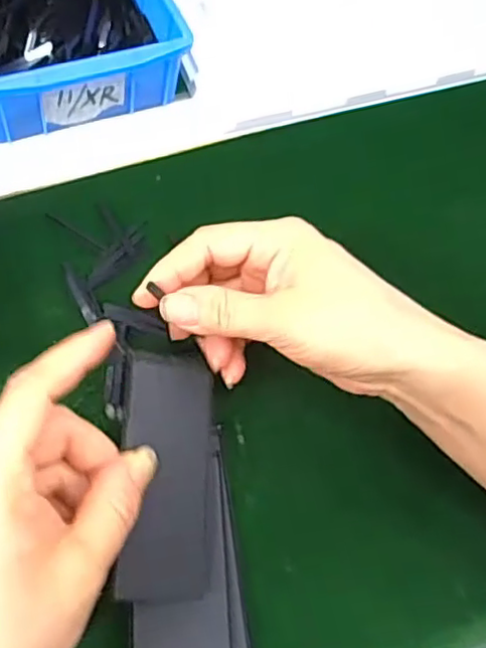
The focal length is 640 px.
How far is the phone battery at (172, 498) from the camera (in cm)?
28.0
